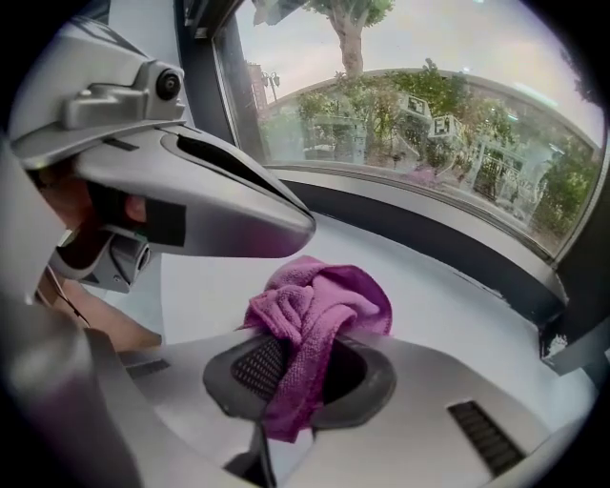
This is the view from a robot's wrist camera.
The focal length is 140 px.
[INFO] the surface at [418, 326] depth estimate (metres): 0.099
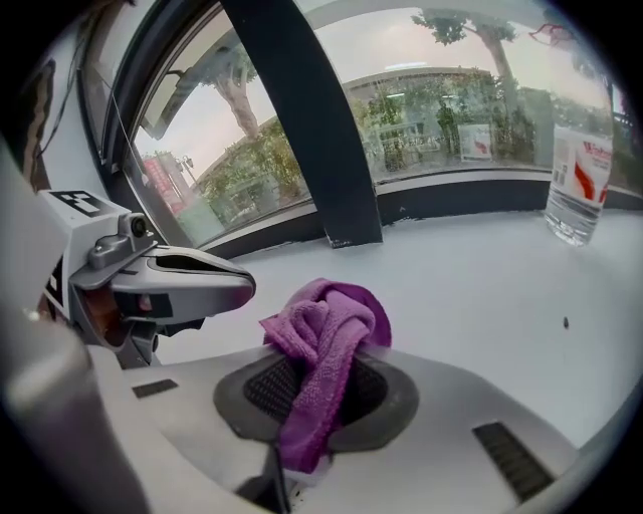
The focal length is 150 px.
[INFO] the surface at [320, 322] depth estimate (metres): 0.092
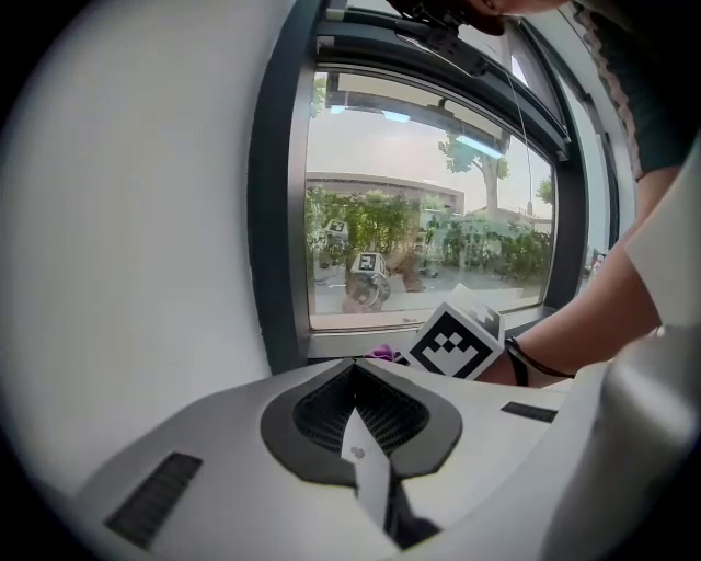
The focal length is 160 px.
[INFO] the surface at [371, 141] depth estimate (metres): 0.282
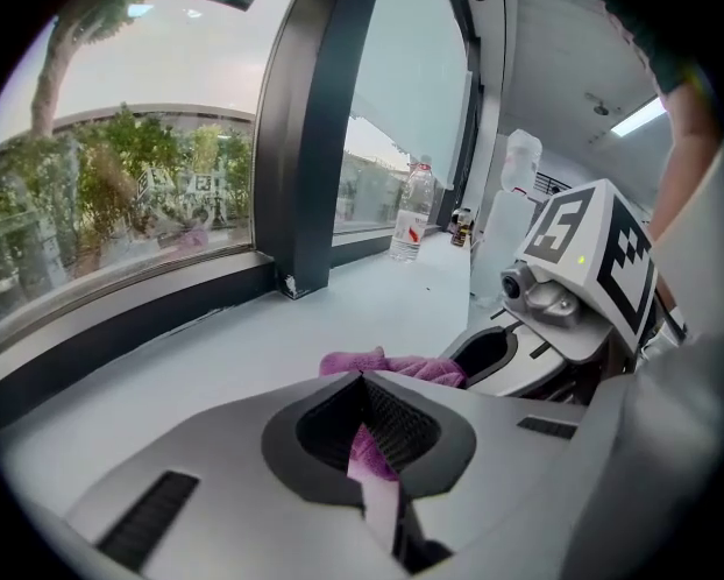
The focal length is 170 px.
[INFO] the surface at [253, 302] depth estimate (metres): 0.231
